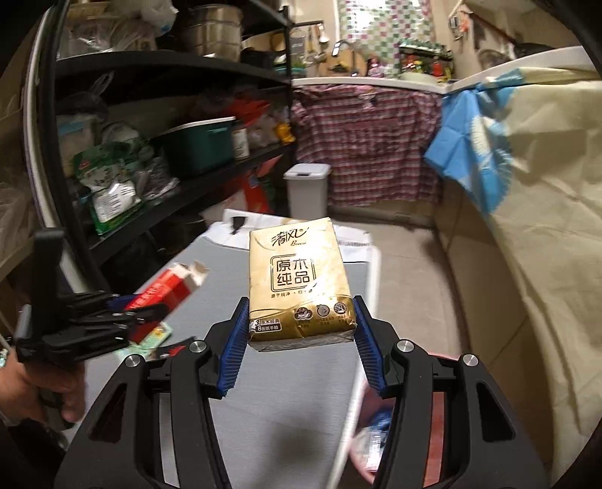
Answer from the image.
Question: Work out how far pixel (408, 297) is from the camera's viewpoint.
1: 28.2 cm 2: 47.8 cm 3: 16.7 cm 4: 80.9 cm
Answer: 4

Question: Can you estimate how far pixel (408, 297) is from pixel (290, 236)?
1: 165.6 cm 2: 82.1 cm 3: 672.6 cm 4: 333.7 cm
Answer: 2

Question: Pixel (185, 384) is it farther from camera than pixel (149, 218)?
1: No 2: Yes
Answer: 1

